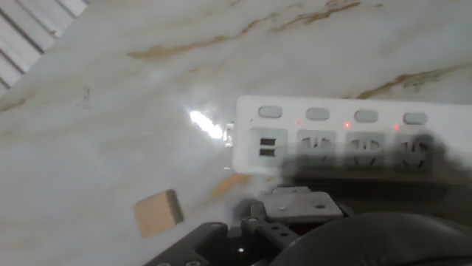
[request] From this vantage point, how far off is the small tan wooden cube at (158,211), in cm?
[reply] 29.0 centimeters
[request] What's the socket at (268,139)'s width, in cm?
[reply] 3.3 centimeters
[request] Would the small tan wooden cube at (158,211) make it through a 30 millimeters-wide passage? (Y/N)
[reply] N
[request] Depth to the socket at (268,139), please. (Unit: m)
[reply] 0.291 meters
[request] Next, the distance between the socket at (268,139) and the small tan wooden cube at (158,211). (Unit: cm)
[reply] 11.4 centimeters
